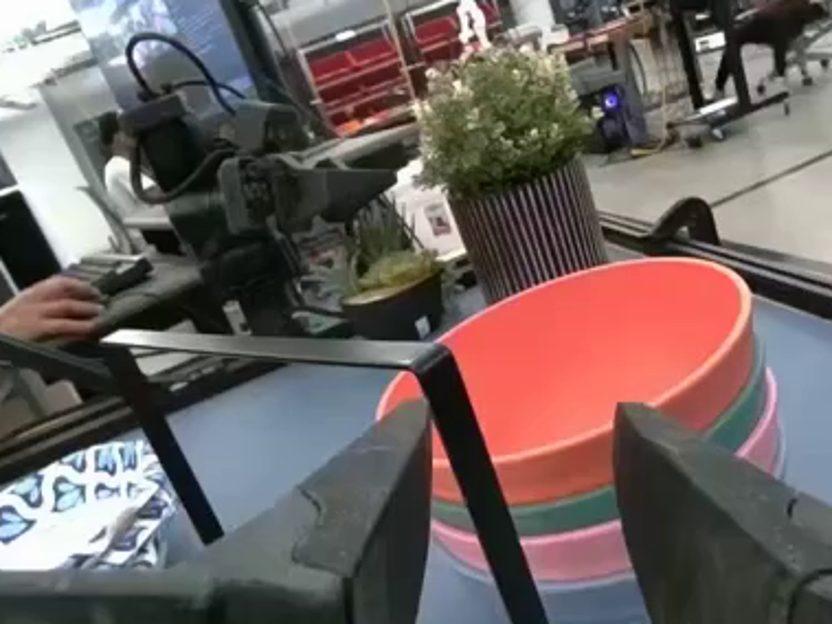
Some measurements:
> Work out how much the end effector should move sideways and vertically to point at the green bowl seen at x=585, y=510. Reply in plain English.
To center the green bowl seen at x=585, y=510 on the tool axis, the gripper moves 29 millimeters to the right and 82 millimeters down.
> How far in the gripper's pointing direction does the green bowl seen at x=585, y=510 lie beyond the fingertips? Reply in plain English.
Along the tool axis, the green bowl seen at x=585, y=510 sits beyond the tool tip by 92 millimeters.
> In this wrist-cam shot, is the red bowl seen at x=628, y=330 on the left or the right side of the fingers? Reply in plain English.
The side of the gripper that the red bowl seen at x=628, y=330 is on is the right.
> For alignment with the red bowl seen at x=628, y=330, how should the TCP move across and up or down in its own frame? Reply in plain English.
The in-plane displacement from the gripper axis to the red bowl seen at x=628, y=330 amounts to 68 millimeters to the right and 69 millimeters down.
